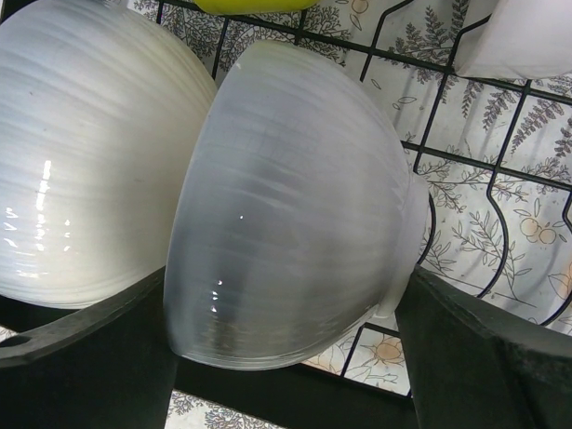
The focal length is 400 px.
Prompt: Estimate how far from the lens the white bowl at pixel (x=299, y=232) is. Use a full sentence.
Response: The camera depth at the white bowl at pixel (x=299, y=232) is 99 millimetres.

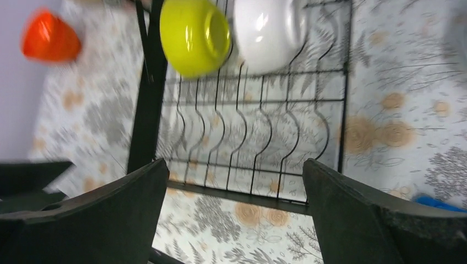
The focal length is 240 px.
Prompt: Estimate how far from the lens the rack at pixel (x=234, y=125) is. Use a full sentence.
Response: The camera depth at the rack is 358 millimetres.

